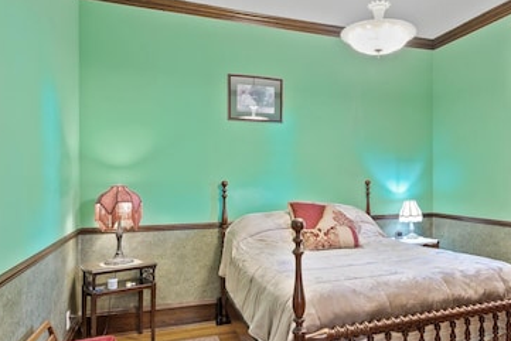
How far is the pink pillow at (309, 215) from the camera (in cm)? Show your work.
Opposite edges: (288, 207), (326, 207)
Actual size ≈ 34.9 cm
Size in the image = 326 - 288 = 38 px
Focal length ≈ 400 px
Depth = focal length * actual size / size in the image = 400 * 34.9 / 38 = 367.4 cm
